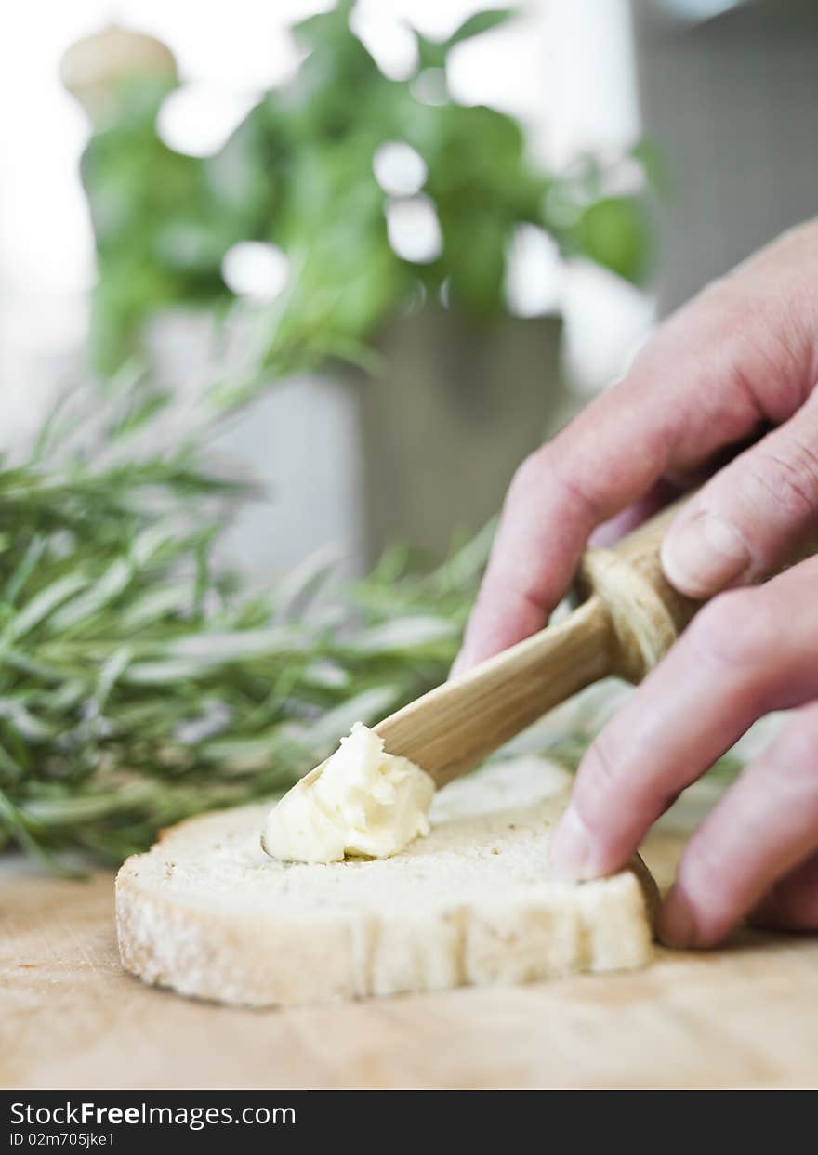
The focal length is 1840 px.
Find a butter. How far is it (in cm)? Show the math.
Pixel: (351, 805)
Opposite edges: (261, 845), (428, 775)
Apparent size = sqrt((428 - 261)**2 + (845 - 775)**2) = 181 px
Physical size ~ 4.0 cm
Distance from the camera = focal length * physical size / apparent size = 1840 * 4.0 / 181 = 40.7 cm
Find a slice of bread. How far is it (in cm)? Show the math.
Pixel: (380, 907)
Opposite edges: (117, 925), (648, 884)
Apparent size = sqrt((648 - 117)**2 + (925 - 884)**2) = 533 px
Physical size ~ 11.0 cm
Distance from the camera = focal length * physical size / apparent size = 1840 * 11.0 / 533 = 38.0 cm
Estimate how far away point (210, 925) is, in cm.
37.4
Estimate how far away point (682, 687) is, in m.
0.366
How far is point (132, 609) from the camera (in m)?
0.507
